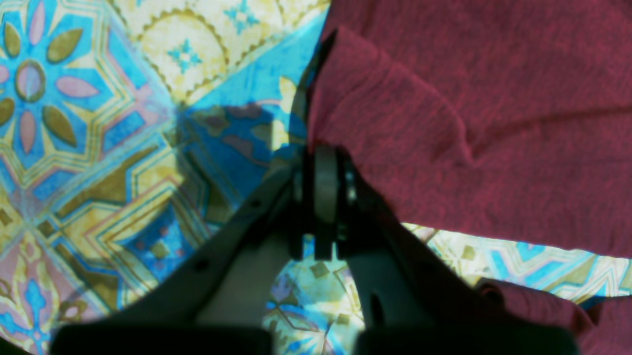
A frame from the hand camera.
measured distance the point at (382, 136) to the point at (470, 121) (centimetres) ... 4.1
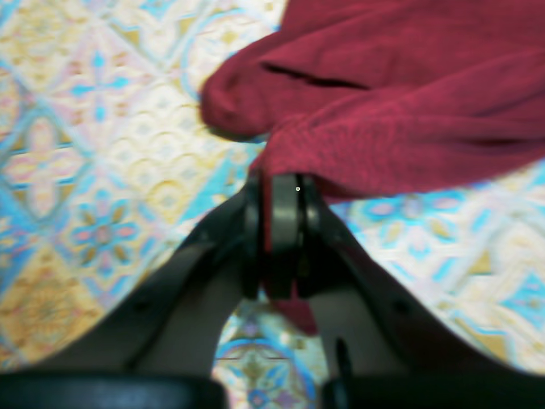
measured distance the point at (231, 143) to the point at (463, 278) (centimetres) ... 18.9
